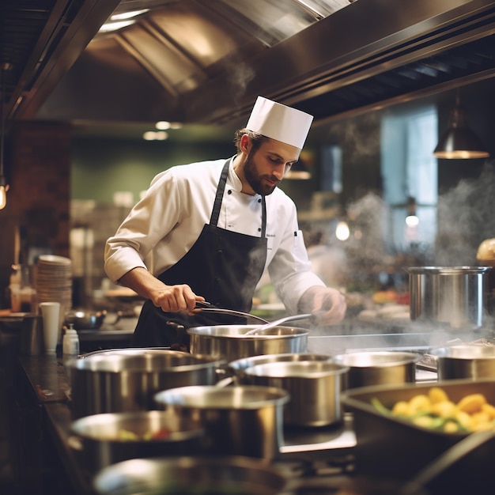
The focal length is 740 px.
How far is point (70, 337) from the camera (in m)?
2.969
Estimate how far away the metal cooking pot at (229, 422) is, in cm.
128.1
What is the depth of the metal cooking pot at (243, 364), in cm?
171.0
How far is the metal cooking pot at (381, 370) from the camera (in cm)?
166.7
